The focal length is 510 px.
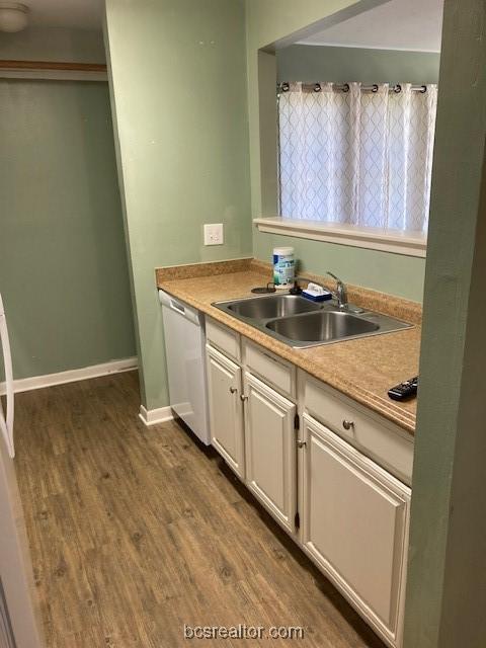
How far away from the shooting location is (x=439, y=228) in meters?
0.96

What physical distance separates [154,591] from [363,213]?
3.02 metres

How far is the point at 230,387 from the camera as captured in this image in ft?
7.46

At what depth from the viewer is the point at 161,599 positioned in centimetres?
185

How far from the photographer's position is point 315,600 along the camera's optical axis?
1.82 m

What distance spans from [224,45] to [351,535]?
2.53m

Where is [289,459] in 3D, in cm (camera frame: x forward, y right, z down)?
(186, 17, 49)

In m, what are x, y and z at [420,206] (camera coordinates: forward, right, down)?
(4.10, 1.43, -0.95)

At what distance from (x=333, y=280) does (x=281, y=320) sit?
0.46 m

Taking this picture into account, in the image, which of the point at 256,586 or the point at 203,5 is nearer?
the point at 256,586

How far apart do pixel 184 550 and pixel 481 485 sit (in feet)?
4.50

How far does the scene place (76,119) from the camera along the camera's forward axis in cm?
349

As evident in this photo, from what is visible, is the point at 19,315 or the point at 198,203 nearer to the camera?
the point at 198,203

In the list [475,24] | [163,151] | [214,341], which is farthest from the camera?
[163,151]

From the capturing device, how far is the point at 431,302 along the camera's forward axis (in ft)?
3.29

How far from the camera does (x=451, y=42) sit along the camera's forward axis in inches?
34.0

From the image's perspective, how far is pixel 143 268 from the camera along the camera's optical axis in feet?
9.55

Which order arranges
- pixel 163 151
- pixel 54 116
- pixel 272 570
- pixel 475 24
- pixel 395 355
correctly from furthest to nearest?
pixel 54 116
pixel 163 151
pixel 272 570
pixel 395 355
pixel 475 24

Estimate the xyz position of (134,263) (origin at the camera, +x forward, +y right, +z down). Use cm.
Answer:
(288, -61, -34)

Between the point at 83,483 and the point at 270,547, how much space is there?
3.41 ft

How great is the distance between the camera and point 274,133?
292 centimetres

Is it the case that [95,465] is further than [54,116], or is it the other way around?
[54,116]

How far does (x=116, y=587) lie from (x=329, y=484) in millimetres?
927
